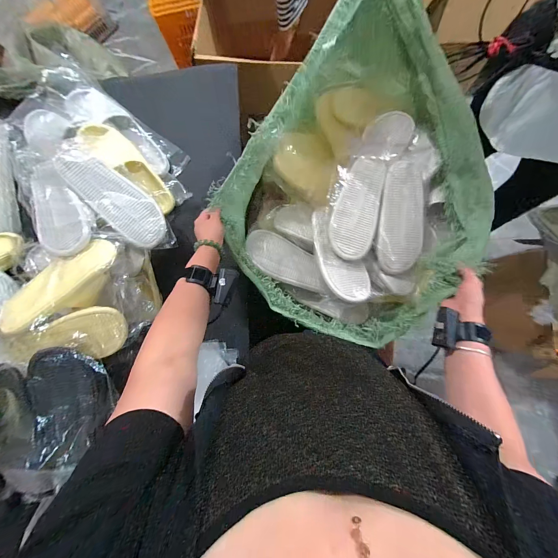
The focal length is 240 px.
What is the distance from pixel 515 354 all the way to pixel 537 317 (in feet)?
1.978

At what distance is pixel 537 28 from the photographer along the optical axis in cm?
50.5

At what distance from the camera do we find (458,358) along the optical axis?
0.423 m

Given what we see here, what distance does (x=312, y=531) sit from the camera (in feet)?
0.522

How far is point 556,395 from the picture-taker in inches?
49.40

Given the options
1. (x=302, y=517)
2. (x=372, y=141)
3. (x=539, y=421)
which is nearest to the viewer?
(x=302, y=517)

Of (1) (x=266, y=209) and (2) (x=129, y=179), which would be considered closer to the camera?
(2) (x=129, y=179)

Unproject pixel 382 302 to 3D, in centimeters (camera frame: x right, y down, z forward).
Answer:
(27.4, 6.2, 64.9)

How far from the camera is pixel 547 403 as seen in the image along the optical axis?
1.268 m

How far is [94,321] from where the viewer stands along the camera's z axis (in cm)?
48.1

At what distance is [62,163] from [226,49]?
3.592 feet

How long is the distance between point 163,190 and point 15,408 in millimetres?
557

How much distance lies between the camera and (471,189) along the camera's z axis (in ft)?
1.850

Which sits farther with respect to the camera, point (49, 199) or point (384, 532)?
point (49, 199)

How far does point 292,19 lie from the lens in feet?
3.481

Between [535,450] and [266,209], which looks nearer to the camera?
[266,209]

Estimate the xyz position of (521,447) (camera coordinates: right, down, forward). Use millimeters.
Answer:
(329, 228, 331)

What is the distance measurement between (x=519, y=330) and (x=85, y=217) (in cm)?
191.3

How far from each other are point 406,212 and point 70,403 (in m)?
0.837

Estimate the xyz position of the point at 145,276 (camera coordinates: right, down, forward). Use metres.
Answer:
(-0.344, -0.008, 0.631)

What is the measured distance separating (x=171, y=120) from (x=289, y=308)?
2.308 feet

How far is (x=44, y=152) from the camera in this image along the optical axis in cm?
62.9

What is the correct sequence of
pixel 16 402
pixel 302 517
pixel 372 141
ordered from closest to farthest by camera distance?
pixel 302 517 < pixel 16 402 < pixel 372 141
